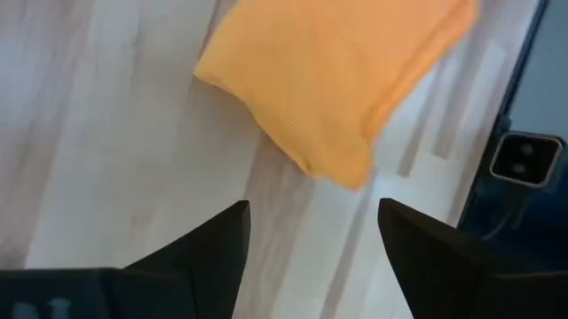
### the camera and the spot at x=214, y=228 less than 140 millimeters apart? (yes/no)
yes

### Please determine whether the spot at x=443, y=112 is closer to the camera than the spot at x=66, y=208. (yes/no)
no

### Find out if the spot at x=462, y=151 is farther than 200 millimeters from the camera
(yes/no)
yes

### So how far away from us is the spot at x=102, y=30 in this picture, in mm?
Approximately 115 millimeters.

